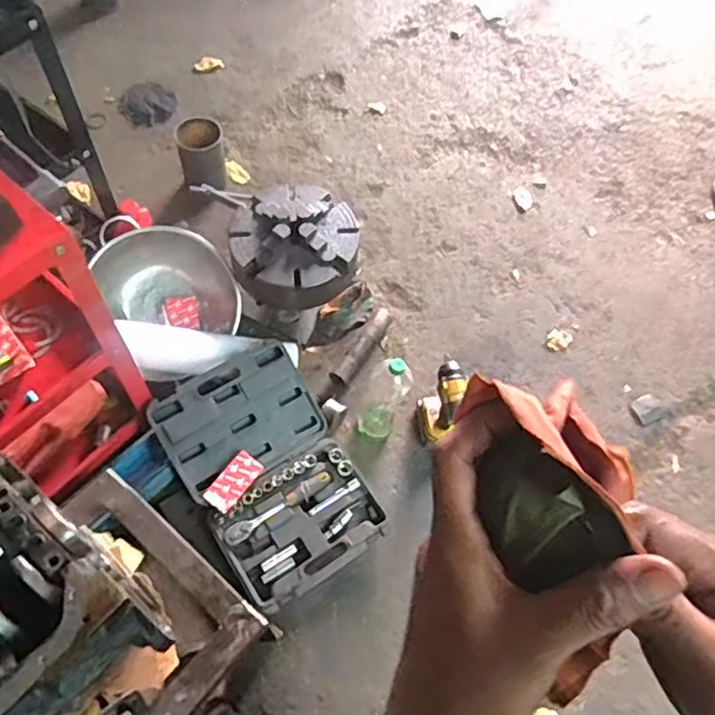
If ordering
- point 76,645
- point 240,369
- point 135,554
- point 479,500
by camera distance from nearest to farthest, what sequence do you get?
1. point 479,500
2. point 76,645
3. point 135,554
4. point 240,369

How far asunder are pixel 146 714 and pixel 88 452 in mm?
618

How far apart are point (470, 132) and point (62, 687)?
195.2 cm

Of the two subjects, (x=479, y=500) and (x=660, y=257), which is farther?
(x=660, y=257)

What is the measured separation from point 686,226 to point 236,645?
5.937 ft

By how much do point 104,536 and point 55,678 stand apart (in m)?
0.38

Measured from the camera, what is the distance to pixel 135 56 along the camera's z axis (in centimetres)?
218.9

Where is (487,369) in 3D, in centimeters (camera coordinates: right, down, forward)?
(34.0, 2.9, 169.3)

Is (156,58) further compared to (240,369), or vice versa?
(156,58)

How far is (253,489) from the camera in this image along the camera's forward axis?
4.622ft

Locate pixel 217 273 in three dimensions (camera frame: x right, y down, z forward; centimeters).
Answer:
(-34.9, -21.1, 160.8)

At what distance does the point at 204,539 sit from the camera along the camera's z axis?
1.40 metres

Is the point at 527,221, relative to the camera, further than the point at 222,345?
Yes

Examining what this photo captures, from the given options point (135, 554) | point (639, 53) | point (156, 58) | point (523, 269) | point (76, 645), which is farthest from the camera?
point (639, 53)

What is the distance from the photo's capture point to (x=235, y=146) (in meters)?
2.00

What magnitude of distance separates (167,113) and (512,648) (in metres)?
2.12

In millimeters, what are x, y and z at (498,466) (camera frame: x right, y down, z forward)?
(63, 48, 288)

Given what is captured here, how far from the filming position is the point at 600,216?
2036mm

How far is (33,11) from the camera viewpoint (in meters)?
1.12

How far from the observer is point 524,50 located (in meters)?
2.41

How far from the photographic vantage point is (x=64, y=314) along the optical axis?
48.26 inches

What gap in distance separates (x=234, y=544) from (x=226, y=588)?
30.9 centimetres

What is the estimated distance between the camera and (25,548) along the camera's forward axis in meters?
0.75
